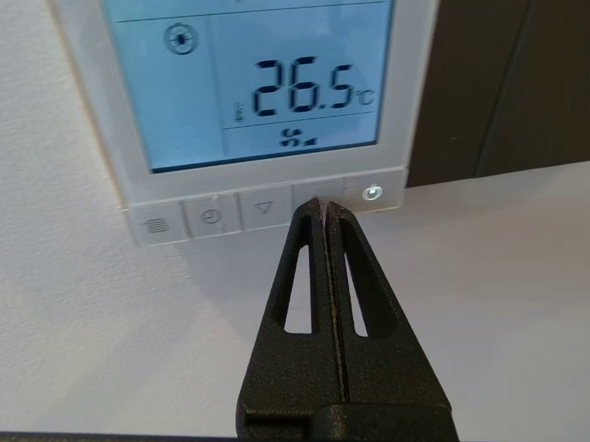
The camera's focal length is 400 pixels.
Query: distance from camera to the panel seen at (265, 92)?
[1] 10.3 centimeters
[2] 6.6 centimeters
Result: [1]
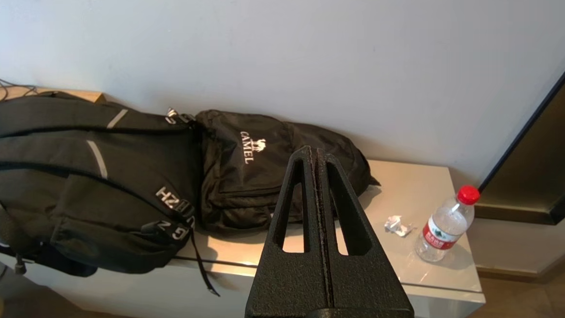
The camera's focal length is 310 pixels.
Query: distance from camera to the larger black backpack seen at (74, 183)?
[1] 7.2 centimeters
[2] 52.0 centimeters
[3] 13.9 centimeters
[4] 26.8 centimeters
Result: [2]
